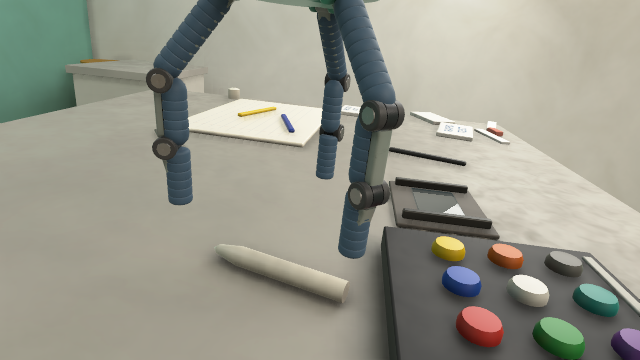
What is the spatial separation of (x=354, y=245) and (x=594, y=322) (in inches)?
6.63

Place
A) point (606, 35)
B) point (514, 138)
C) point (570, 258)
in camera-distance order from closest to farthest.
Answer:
point (570, 258)
point (514, 138)
point (606, 35)

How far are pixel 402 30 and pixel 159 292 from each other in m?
1.916

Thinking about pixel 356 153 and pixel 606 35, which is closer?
pixel 356 153

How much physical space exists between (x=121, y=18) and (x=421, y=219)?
7.243ft

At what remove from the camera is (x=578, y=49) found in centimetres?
185.8

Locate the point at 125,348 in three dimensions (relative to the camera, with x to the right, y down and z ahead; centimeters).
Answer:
(-11.1, 9.6, 21.9)

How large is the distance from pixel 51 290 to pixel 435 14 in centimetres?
198.7

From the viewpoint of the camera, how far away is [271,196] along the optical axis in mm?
441

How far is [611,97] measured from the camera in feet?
6.280

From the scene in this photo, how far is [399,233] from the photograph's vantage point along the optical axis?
0.335 metres

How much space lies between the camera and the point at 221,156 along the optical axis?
56.2cm

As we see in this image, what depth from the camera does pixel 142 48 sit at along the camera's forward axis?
2087 millimetres

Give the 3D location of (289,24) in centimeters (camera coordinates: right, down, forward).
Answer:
(-15.6, -79.6, 196.4)

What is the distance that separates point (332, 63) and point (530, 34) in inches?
77.25

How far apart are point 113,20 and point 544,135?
2.366m

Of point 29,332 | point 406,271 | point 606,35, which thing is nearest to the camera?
point 29,332

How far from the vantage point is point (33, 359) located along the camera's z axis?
20.6 centimetres

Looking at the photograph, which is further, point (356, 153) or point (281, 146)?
point (281, 146)

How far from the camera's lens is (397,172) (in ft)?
1.856

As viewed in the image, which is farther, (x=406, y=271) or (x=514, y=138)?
(x=514, y=138)

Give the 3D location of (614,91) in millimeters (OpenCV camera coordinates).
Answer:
(1462, -439, 1903)

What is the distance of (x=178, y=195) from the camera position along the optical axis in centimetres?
25.4
